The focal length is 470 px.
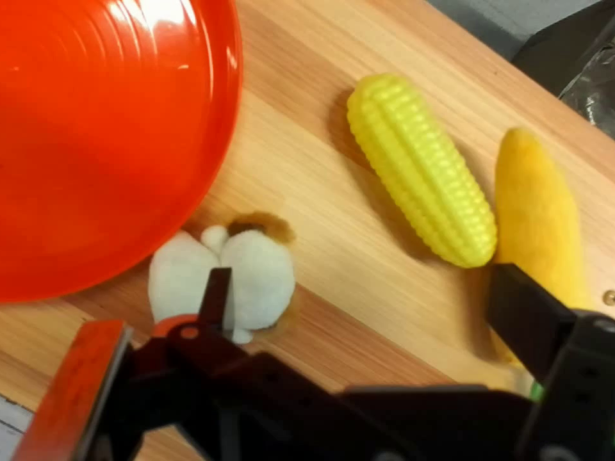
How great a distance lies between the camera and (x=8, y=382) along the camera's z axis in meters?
0.213

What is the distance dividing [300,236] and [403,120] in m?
0.073

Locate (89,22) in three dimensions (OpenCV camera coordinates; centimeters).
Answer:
(-9.3, -8.9, 19.7)

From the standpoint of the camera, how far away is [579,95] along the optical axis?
81.5 cm

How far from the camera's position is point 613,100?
0.823 meters

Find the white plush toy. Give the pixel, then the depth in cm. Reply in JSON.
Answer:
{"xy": [264, 275], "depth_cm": 19.2}

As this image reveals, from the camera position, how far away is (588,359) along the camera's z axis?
92 mm

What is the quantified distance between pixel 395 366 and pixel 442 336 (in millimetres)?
29

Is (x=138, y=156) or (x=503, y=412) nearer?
(x=503, y=412)

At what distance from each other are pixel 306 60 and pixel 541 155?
11.3 cm

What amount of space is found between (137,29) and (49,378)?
165 mm

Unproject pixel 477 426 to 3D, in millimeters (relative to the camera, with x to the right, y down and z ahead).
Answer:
(30, 35, 86)

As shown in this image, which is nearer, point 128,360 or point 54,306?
point 128,360

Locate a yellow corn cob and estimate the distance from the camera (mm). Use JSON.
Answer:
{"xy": [420, 170], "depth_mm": 199}

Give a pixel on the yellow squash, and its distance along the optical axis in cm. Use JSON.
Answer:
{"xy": [537, 205], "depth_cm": 20.6}

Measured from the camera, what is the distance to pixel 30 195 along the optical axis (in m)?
0.199

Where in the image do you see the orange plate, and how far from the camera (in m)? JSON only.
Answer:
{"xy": [33, 159], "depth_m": 0.198}

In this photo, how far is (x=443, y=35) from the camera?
0.232 metres

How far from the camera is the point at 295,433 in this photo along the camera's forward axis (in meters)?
0.075

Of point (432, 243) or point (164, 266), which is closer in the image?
point (164, 266)

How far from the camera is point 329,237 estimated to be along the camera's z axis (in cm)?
23.1
